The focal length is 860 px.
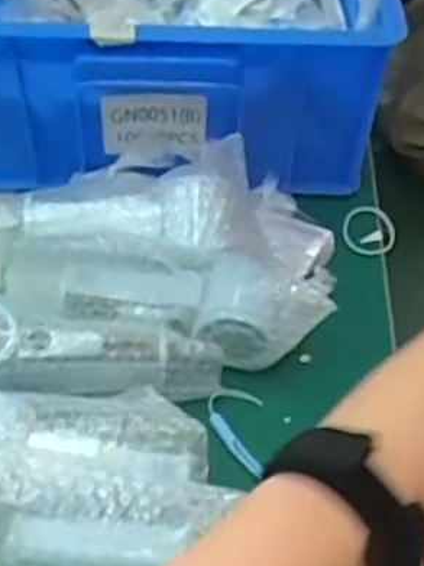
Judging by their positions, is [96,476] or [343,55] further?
[343,55]

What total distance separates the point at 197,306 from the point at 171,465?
0.374 feet

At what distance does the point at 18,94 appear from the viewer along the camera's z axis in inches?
24.61

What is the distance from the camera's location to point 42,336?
1.807 ft

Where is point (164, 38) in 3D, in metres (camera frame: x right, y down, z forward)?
(-0.032, -0.164, 0.575)

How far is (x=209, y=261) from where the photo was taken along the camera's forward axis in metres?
0.561

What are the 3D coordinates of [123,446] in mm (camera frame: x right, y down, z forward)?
(-53, 97, 509)

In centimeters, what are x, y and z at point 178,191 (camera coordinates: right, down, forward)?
(-2.4, -6.4, 60.6)

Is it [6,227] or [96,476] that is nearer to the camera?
[96,476]

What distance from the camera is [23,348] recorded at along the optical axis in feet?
1.791

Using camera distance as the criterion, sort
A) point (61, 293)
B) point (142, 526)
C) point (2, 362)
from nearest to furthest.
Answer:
1. point (142, 526)
2. point (2, 362)
3. point (61, 293)

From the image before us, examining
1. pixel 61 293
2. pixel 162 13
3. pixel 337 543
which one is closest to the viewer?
pixel 337 543

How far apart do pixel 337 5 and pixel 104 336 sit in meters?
0.337

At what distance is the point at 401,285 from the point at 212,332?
4.391ft

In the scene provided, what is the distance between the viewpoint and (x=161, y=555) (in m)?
0.465

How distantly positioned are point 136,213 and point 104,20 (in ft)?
0.794

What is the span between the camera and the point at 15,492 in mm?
448

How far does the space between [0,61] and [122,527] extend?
1.095ft

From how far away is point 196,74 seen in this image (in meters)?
0.599

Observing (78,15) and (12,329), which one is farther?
(78,15)

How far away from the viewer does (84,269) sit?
586 mm

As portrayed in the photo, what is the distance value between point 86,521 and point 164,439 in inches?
2.83

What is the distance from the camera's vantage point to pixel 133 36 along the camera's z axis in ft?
1.878
